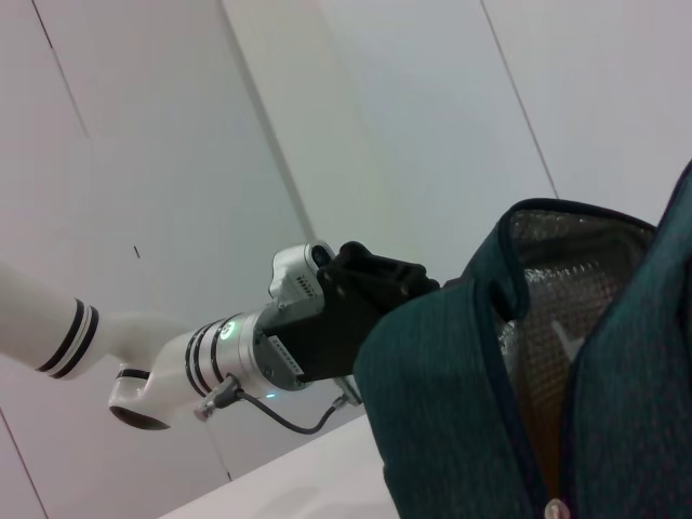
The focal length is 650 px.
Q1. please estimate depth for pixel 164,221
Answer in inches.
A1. 58.2 inches

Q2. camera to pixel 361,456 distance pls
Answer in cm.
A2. 62.4 centimetres

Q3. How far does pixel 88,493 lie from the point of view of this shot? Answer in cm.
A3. 140.3 centimetres

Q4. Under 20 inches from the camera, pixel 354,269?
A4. Yes

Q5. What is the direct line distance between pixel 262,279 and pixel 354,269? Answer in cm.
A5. 120.1 centimetres

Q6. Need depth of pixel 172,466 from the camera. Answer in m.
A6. 1.439 metres

